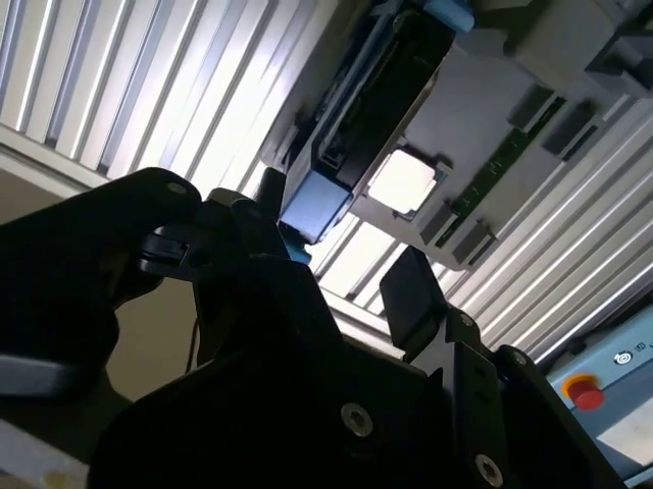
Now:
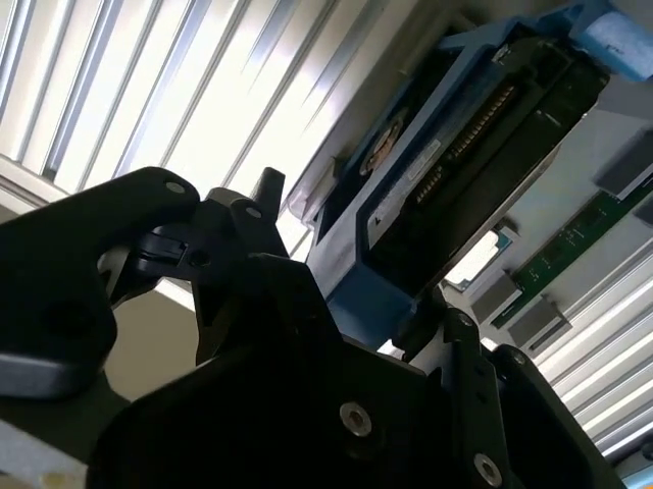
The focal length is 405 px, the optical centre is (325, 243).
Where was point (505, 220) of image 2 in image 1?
[440, 157]
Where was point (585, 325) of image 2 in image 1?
[516, 244]
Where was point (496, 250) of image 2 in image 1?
[434, 182]
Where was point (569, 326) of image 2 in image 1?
[498, 242]
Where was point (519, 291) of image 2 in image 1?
[455, 215]
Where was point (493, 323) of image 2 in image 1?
[436, 244]
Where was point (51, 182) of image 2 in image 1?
[52, 149]
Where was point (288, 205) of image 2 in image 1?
[260, 157]
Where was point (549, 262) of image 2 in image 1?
[477, 189]
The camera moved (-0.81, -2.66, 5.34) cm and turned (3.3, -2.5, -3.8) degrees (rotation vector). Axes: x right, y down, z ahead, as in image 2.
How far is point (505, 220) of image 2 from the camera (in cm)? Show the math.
In image 1: (440, 157)
Lens distortion: small
Without the rotation = (440, 157) rotated by (-3.3, 2.5, 3.8) degrees = (463, 188)
Shift in x = 463 - 505 = -42 px
Pixels from centre = 463 - 325 = 138 px
Depth = (focal length × move right - pixels from centre × move ahead) / shift = (405 × (-0.81) - 138 × 5.34) / (-42) = (-328.05 - 736.92) / (-42) = -1064.97 / (-42) = 25.4 cm
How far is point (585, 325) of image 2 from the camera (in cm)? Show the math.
In image 1: (516, 244)
Lens distortion: small
Without the rotation = (516, 244) rotated by (-3.3, 2.5, 3.8) degrees = (537, 281)
Shift in x = 537 - 585 = -48 px
Pixels from centre = 537 - 325 = 212 px
Depth = (focal length × move right - pixels from centre × move ahead) / shift = (405 × (-0.81) - 212 × 5.34) / (-48) = (-328.05 - 1132.08) / (-48) = -1460.13 / (-48) = 30.4 cm
